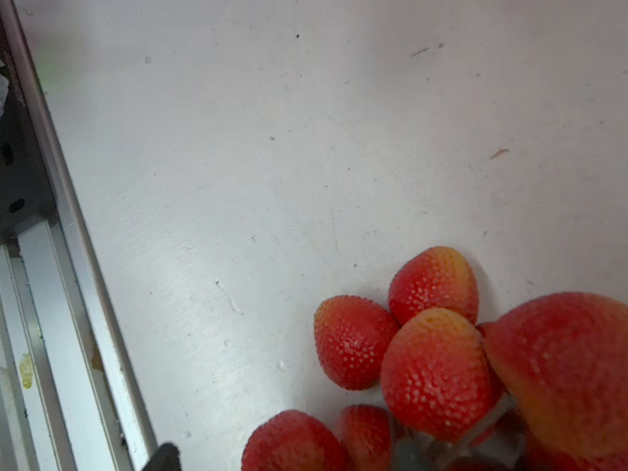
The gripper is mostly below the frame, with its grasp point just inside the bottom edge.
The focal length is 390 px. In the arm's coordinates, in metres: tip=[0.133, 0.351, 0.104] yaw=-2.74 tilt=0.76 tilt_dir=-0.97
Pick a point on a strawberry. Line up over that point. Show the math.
Strawberry: pixel (354, 324)
Spot straight below the gripper: (297, 435)
Error right in the picture ≈ 0.022 m
Error up in the picture ≈ 0.035 m
Picture right, in the arm's axes = (cos(yaw), sin(yaw)) = (cos(-2.74), sin(-2.74)) = (-0.920, -0.391)
Picture up, in the arm's axes = (-sin(yaw), cos(yaw)) = (0.391, -0.920)
Move = error right × picture right + error up × picture up = 0.022 × (-0.920, -0.391) + 0.035 × (0.391, -0.920) = (-0.007, -0.041) m
New position = tip + move = (0.133, 0.351) + (-0.007, -0.041) = (0.126, 0.310) m
Distance to move = √((-0.007)² + (-0.041)²) = 0.042 m
Lined up before moving (within 0.02 m)? 0.042 ≥ 0.02, so no
